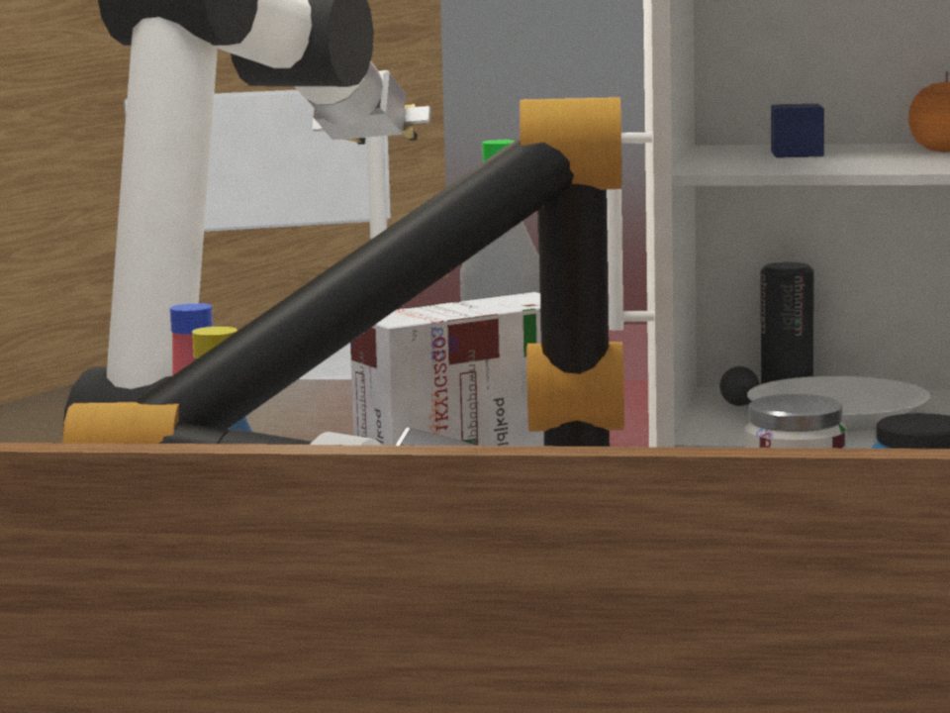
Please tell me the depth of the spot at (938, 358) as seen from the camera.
Roughly 7.6 feet.
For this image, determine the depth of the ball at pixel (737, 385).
Roughly 7.4 feet.
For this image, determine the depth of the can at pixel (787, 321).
It's roughly 7.5 feet from the lens.
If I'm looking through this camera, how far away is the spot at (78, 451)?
3.8 feet or so.
